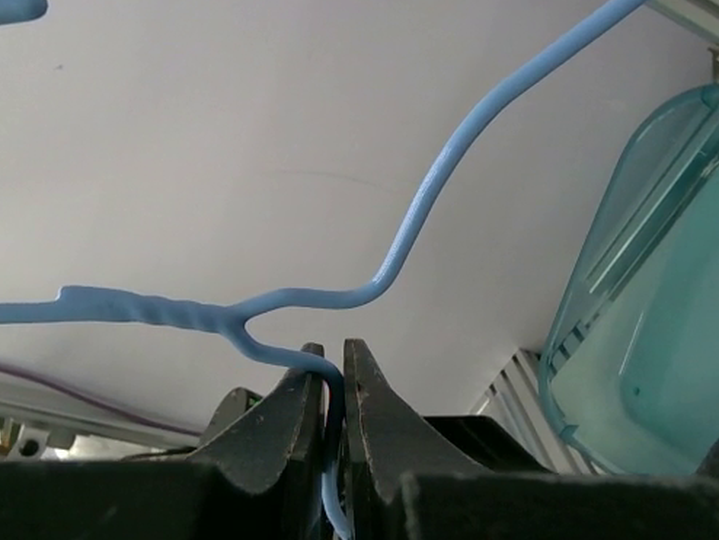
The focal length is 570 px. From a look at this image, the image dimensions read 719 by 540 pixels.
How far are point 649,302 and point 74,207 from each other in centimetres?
63.5

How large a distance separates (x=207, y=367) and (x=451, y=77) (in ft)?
1.548

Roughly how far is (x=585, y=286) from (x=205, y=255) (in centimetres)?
45.3

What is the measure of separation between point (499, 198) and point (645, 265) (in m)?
0.178

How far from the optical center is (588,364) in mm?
678

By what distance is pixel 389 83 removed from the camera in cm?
57.8

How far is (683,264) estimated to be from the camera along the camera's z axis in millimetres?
599

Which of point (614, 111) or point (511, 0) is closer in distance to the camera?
point (511, 0)

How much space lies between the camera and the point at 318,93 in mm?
576

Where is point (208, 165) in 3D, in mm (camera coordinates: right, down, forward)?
(-161, -112, 604)

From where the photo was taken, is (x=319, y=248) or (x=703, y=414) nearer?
(x=703, y=414)

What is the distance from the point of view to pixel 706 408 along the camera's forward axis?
0.531 meters

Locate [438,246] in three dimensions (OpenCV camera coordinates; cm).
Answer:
(9.6, -2.8, 69.4)

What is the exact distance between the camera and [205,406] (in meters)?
0.792

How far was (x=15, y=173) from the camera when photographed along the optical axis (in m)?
0.582

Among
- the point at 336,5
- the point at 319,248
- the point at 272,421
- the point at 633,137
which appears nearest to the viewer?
the point at 272,421

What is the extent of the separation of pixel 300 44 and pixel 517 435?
55.1 cm

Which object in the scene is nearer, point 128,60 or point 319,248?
point 128,60

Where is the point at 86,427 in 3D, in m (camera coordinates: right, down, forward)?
(-0.363, 0.209, 0.747)

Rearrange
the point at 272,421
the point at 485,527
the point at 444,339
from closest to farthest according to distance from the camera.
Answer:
the point at 485,527
the point at 272,421
the point at 444,339

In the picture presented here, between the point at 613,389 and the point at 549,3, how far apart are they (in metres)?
0.409

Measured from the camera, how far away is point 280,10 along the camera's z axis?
528 mm

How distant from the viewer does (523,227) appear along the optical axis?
692mm
